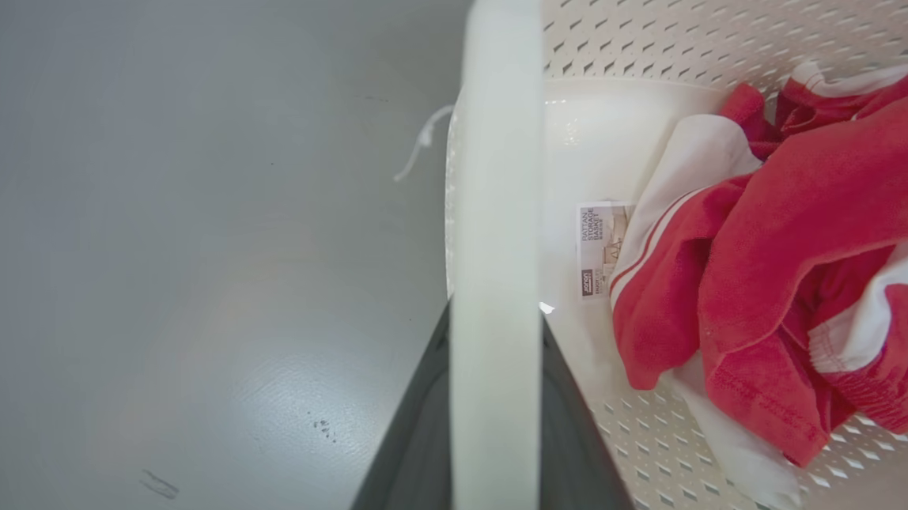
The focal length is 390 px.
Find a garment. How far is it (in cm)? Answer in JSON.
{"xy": [808, 262], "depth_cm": 13.6}
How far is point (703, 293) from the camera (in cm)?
15.6
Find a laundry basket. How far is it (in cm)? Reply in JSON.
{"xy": [647, 56], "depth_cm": 17.9}
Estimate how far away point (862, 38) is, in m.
0.15
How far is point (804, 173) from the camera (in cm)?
13.9
